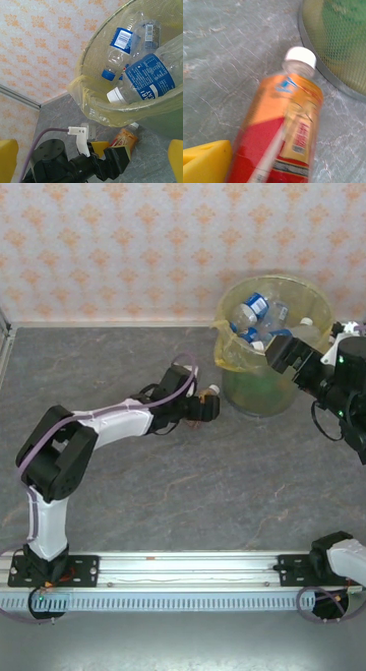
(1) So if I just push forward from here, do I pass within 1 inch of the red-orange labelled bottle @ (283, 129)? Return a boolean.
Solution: true
